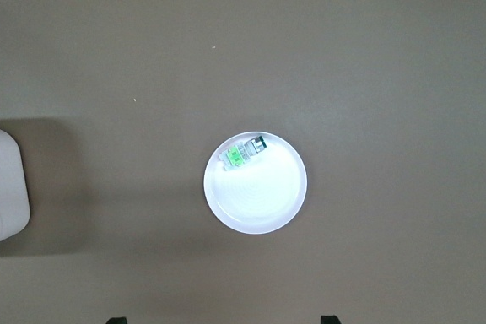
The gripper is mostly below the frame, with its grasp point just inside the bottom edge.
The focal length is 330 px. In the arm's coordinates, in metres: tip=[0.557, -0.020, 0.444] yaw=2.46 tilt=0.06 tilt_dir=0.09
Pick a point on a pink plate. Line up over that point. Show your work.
Pink plate: at (261, 202)
Where the gripper would land: (247, 197)
Offset right in the picture ~ 0.025 m
Offset up in the picture ~ -0.010 m
Picture right, in the arm's axes = (cos(yaw), sin(yaw)) = (cos(2.46), sin(2.46)) = (-0.777, 0.630)
Picture up, in the arm's axes = (-sin(yaw), cos(yaw)) = (-0.630, -0.777)
Move = offset right * picture right + offset up * picture up = 0.025 * (-0.777, 0.630) + (-0.010) * (-0.630, -0.777) = (-0.013, 0.024) m
Goal = tip + move = (0.557, -0.020) + (-0.013, 0.024) = (0.544, 0.004) m
Length of the move = sqrt((-0.013)**2 + 0.024**2) = 0.027 m
Lined up before moving (within 0.02 m)? 0.027 >= 0.02, so no
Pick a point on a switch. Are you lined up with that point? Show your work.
Switch: at (244, 152)
Where the gripper would land: (247, 197)
Offset right in the picture ~ -0.004 m
Offset up in the picture ~ 0.084 m
Picture right, in the arm's axes = (cos(yaw), sin(yaw)) = (cos(2.46), sin(2.46)) = (-0.777, 0.630)
Picture up, in the arm's axes = (-sin(yaw), cos(yaw)) = (-0.630, -0.777)
Move = offset right * picture right + offset up * picture up = -0.004 * (-0.777, 0.630) + 0.084 * (-0.630, -0.777) = (-0.050, -0.068) m
Goal = tip + move = (0.557, -0.020) + (-0.050, -0.068) = (0.507, -0.088) m
Length of the move = sqrt((-0.050)**2 + (-0.068)**2) = 0.084 m
Lined up (within 0.02 m)? 0.084 >= 0.02, so no
